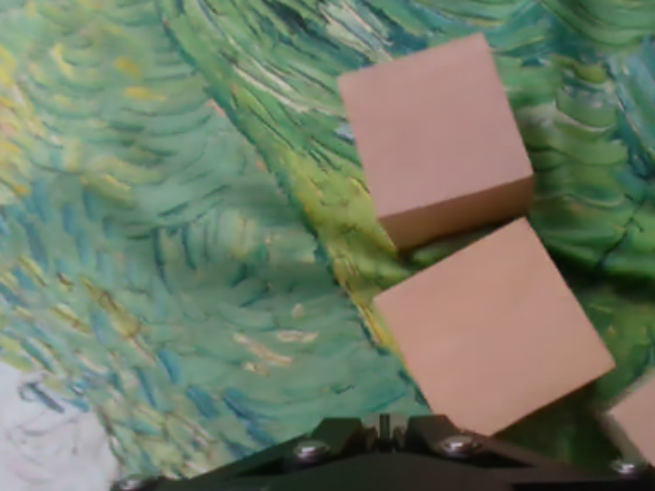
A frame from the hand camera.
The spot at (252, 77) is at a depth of 354 millimeters.
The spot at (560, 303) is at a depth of 251 millimeters.
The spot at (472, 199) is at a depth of 272 millimeters.
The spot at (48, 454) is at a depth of 335 millimeters.
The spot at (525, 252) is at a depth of 257 millimeters.
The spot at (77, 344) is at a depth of 342 millimeters.
